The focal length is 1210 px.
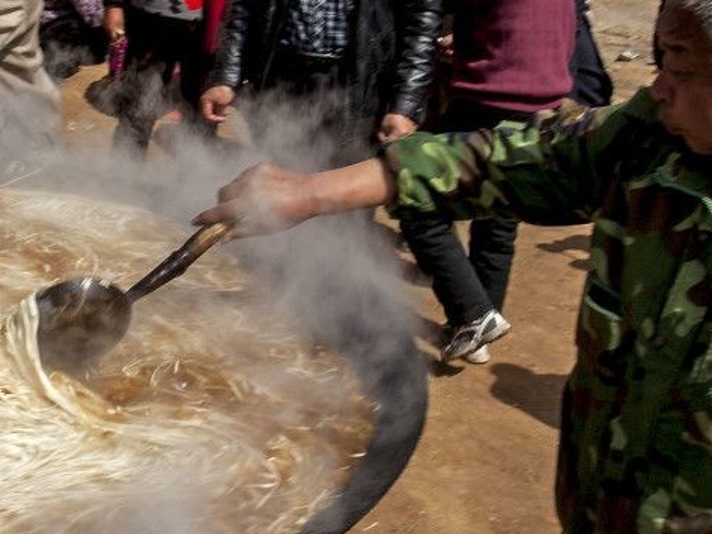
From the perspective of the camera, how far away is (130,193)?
408 cm

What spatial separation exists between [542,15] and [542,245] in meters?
2.45

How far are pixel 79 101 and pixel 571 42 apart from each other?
15.3 feet

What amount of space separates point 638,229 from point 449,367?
12.1ft

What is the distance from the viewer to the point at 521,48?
538 cm

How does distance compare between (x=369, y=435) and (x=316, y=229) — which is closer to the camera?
(x=369, y=435)

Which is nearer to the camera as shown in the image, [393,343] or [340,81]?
[393,343]

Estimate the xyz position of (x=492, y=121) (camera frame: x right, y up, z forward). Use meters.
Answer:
(0.58, 0.64, 5.48)

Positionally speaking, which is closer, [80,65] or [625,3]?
[80,65]

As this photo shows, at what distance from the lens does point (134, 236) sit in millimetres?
3754

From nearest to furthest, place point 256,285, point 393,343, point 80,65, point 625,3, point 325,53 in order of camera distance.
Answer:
point 393,343, point 256,285, point 325,53, point 80,65, point 625,3

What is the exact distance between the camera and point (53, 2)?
8636mm

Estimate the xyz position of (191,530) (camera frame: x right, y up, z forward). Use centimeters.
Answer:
(-32, -51, 237)

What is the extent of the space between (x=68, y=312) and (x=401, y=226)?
3.72 meters

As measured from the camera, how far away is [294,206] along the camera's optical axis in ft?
8.79

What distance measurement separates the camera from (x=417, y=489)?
16.0 ft

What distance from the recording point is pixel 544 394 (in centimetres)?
578

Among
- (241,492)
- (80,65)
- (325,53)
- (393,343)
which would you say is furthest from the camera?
(80,65)

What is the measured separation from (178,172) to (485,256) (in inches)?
84.5

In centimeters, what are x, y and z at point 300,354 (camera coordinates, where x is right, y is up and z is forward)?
(-15, -23, 320)

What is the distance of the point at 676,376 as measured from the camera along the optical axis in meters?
2.11

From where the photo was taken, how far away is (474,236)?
6.09 metres

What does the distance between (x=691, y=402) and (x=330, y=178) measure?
925mm
